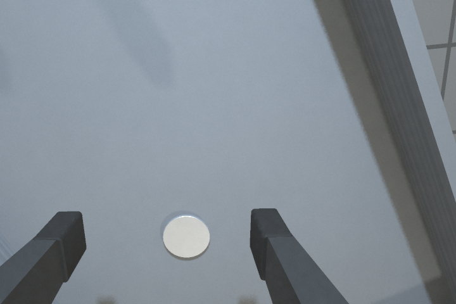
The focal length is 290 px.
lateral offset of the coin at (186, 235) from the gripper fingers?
0.007 metres right
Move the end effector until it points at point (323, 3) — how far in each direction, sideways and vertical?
0.066 metres right, 0.084 metres up
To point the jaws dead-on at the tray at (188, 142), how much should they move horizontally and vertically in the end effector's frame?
0.008 metres right, 0.022 metres up
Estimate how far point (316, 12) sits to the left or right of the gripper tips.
0.063 metres right
